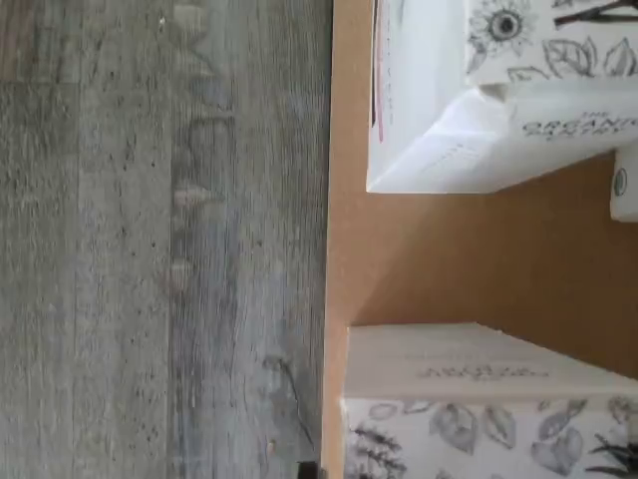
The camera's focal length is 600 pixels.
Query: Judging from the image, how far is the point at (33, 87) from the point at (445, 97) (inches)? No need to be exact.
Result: Looks like 12 inches.
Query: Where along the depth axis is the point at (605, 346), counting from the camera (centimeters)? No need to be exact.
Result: Approximately 31 centimeters.
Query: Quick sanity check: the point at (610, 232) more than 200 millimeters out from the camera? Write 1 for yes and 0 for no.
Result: 1
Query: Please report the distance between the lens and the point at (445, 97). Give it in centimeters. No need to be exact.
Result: Its depth is about 15 centimeters.
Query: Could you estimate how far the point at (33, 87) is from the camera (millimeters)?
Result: Around 365 millimeters.
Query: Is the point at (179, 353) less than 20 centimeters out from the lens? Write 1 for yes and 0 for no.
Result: 0
